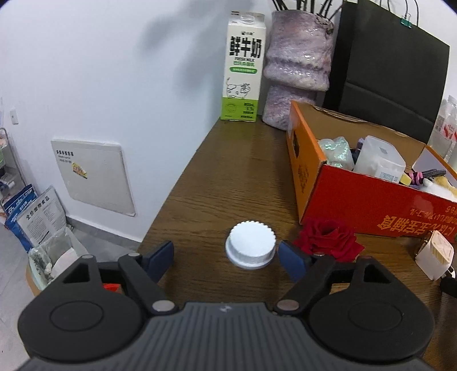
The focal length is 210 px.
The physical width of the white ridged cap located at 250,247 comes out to 4 centimeters.
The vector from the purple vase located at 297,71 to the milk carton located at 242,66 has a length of 10 centimeters.
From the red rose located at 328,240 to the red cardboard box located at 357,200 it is 5 centimeters.
